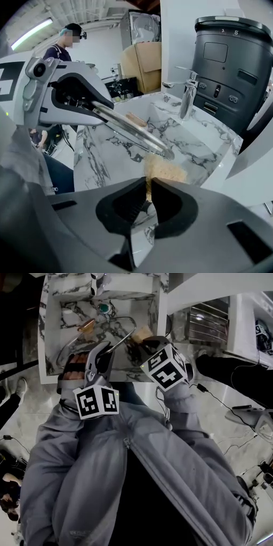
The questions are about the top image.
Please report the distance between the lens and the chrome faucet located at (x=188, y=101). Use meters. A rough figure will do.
0.23 meters
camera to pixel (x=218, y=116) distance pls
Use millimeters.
385 millimeters
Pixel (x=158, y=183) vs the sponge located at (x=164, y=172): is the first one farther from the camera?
no
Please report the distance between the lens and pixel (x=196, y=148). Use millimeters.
231 millimeters
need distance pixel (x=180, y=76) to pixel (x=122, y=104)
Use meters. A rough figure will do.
0.72 meters
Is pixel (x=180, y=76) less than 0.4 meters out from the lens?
no
